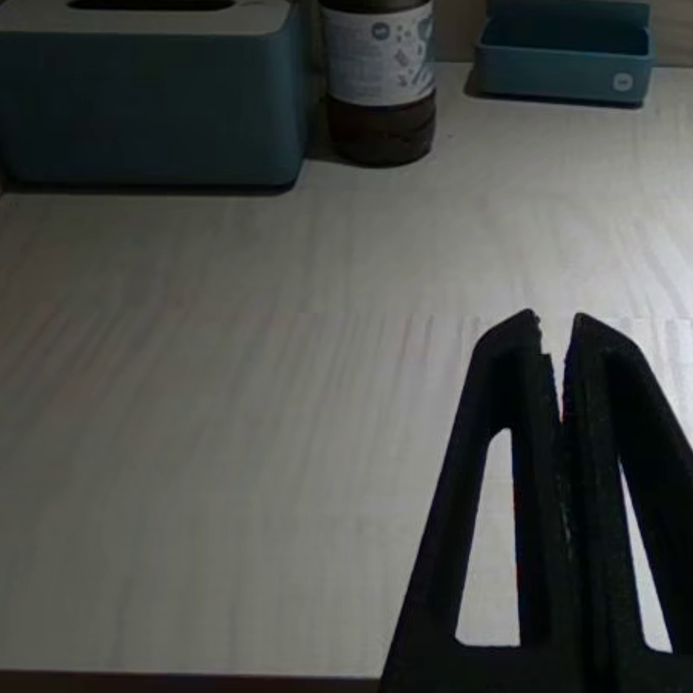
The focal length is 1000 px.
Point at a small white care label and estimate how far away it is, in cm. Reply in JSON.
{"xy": [376, 42], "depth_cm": 54.2}
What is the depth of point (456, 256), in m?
0.51
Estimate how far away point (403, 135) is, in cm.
58.1
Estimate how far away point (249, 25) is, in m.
0.52
